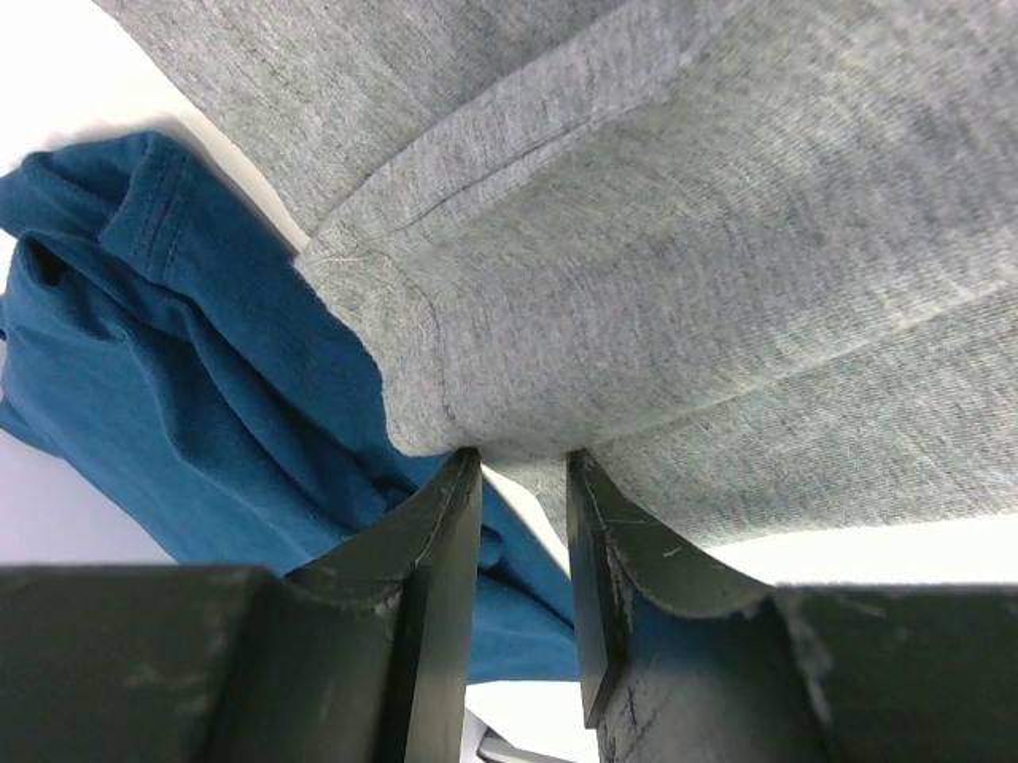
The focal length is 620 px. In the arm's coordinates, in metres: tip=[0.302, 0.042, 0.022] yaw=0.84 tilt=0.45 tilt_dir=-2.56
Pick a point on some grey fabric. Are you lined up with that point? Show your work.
Grey fabric: pixel (691, 239)
Spot straight below the gripper: (521, 462)
Error right in the picture ≈ 0.027 m
Error up in the picture ≈ 0.062 m
Picture right, in the arm's axes = (cos(yaw), sin(yaw)) = (cos(0.84), sin(0.84)) = (0.667, 0.745)
Picture up, in the arm's axes = (-sin(yaw), cos(yaw)) = (-0.745, 0.667)
Move = error right · picture right + error up · picture up = 0.027 · (0.667, 0.745) + 0.062 · (-0.745, 0.667) = (-0.028, 0.061) m
Goal = tip + move = (0.302, 0.042) + (-0.028, 0.061) = (0.274, 0.103) m
Distance to move = √((-0.028)² + 0.061²) = 0.067 m
Lined up (within 0.02 m)? 0.067 ≥ 0.02, so no
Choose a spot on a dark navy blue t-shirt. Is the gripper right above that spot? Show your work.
Dark navy blue t-shirt: pixel (178, 364)
Spot straight below the gripper: (521, 462)
Error right in the picture ≈ -0.077 m
Error up in the picture ≈ 0.022 m
Picture right, in the arm's axes = (cos(yaw), sin(yaw)) = (cos(0.84), sin(0.84)) = (0.667, 0.745)
Picture up, in the arm's axes = (-sin(yaw), cos(yaw)) = (-0.745, 0.667)
Move = error right · picture right + error up · picture up = -0.077 · (0.667, 0.745) + 0.022 · (-0.745, 0.667) = (-0.068, -0.043) m
Goal = tip + move = (0.302, 0.042) + (-0.068, -0.043) = (0.234, -0.001) m
Distance to move = √((-0.068)² + (-0.043)²) = 0.080 m
Lined up (within 0.02 m)? 0.080 ≥ 0.02, so no
